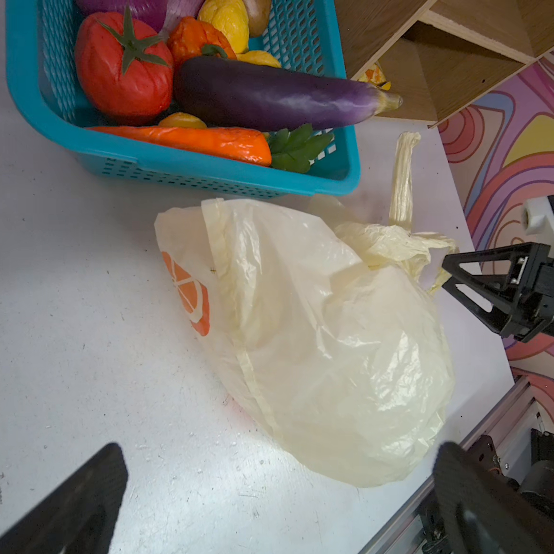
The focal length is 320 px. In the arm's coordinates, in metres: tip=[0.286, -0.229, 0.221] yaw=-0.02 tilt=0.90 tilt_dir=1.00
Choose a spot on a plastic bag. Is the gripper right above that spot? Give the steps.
Plastic bag: at (338, 266)
Spot straight below the gripper: (137, 408)
Error right in the picture ≈ 0.077 m
Error up in the picture ≈ 0.083 m
Picture right, in the arm's axes = (cos(yaw), sin(yaw)) = (cos(-0.02), sin(-0.02)) = (1.000, -0.020)
Picture up, in the arm's axes = (-sin(yaw), cos(yaw)) = (0.020, 1.000)
Move = error right * picture right + error up * picture up = 0.077 * (1.000, -0.020) + 0.083 * (0.020, 1.000) = (0.079, 0.081) m
Target = tip + move = (0.286, -0.229) + (0.079, 0.081) = (0.365, -0.148) m
Distance to move = sqrt(0.079^2 + 0.081^2) = 0.113 m
Lined up (within 0.02 m)? 0.113 >= 0.02, so no
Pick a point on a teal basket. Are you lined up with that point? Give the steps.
Teal basket: at (300, 38)
Spot straight below the gripper: (137, 408)
Error right in the picture ≈ 0.119 m
Error up in the picture ≈ 0.361 m
Picture right, in the arm's axes = (cos(yaw), sin(yaw)) = (cos(-0.02), sin(-0.02)) = (1.000, -0.020)
Picture up, in the arm's axes = (-sin(yaw), cos(yaw)) = (0.020, 1.000)
Move = error right * picture right + error up * picture up = 0.119 * (1.000, -0.020) + 0.361 * (0.020, 1.000) = (0.126, 0.359) m
Target = tip + move = (0.286, -0.229) + (0.126, 0.359) = (0.412, 0.130) m
Distance to move = sqrt(0.126^2 + 0.359^2) = 0.380 m
Lined up (within 0.02 m)? 0.380 >= 0.02, so no
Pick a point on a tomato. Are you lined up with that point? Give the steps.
Tomato: at (122, 58)
Spot straight below the gripper: (137, 408)
Error right in the picture ≈ -0.048 m
Error up in the picture ≈ 0.244 m
Picture right, in the arm's axes = (cos(yaw), sin(yaw)) = (cos(-0.02), sin(-0.02)) = (1.000, -0.020)
Picture up, in the arm's axes = (-sin(yaw), cos(yaw)) = (0.020, 1.000)
Move = error right * picture right + error up * picture up = -0.048 * (1.000, -0.020) + 0.244 * (0.020, 1.000) = (-0.043, 0.245) m
Target = tip + move = (0.286, -0.229) + (-0.043, 0.245) = (0.243, 0.016) m
Distance to move = sqrt((-0.043)^2 + 0.245^2) = 0.249 m
Lined up (within 0.02 m)? 0.249 >= 0.02, so no
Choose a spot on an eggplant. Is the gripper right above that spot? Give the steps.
Eggplant: at (236, 94)
Spot straight below the gripper: (137, 408)
Error right in the picture ≈ 0.037 m
Error up in the picture ≈ 0.237 m
Picture right, in the arm's axes = (cos(yaw), sin(yaw)) = (cos(-0.02), sin(-0.02)) = (1.000, -0.020)
Picture up, in the arm's axes = (-sin(yaw), cos(yaw)) = (0.020, 1.000)
Move = error right * picture right + error up * picture up = 0.037 * (1.000, -0.020) + 0.237 * (0.020, 1.000) = (0.042, 0.236) m
Target = tip + move = (0.286, -0.229) + (0.042, 0.236) = (0.328, 0.007) m
Distance to move = sqrt(0.042^2 + 0.236^2) = 0.240 m
Lined up (within 0.02 m)? 0.240 >= 0.02, so no
